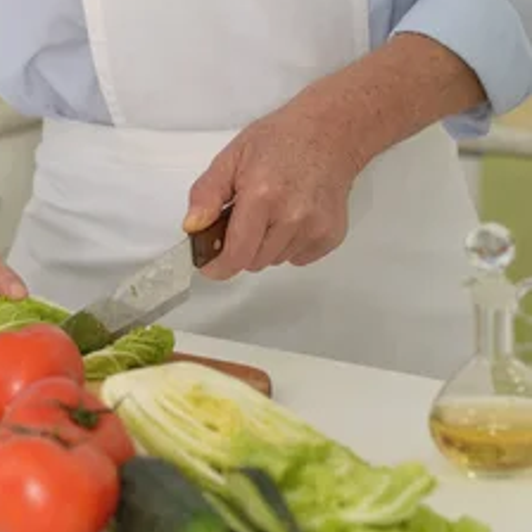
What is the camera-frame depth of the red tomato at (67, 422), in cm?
161.2
